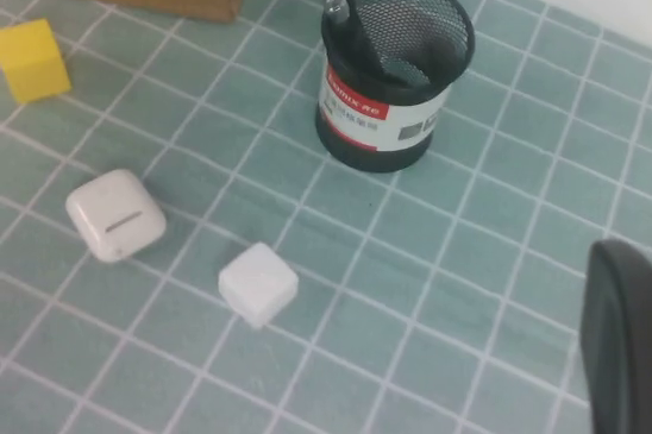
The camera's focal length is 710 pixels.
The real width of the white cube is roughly 4.4 centimetres.
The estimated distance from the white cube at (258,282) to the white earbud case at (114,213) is 9.9 centimetres.
